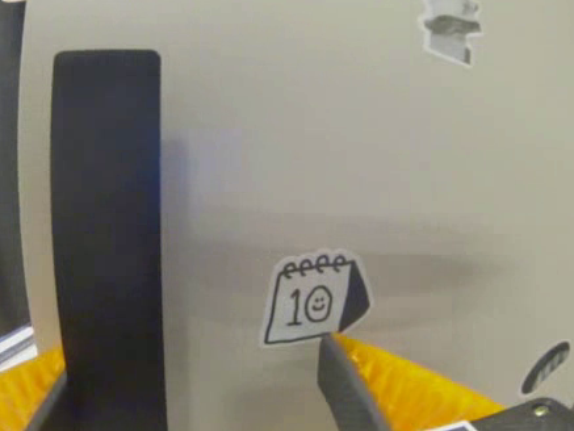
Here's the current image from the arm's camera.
Question: Can you tell me whether point (250,229) or point (445,413) is closer to the camera? Answer in a sentence.
Answer: In the comparison between point (250,229) and point (445,413), the closer to the camera is point (445,413).

Question: Can you tell how far point (302,141) is from the camera, in inches? Answer in a sentence.
Answer: From the viewpoint of this photo, point (302,141) is 6.0 inches away.

Question: How far is point (248,331) to point (302,141), in inches? Answer in a sentence.
Answer: The estimated distance from point (302,141) to point (248,331) is 3.3 inches.

Question: Point (248,331) — depth, in inches? Answer in a sentence.
Answer: The range from the camera to point (248,331) is 6.2 inches.

Question: How far is point (250,229) located from point (234,358), in inches? Answer in a sentence.
Answer: The distance from point (250,229) to point (234,358) is 2.3 inches.

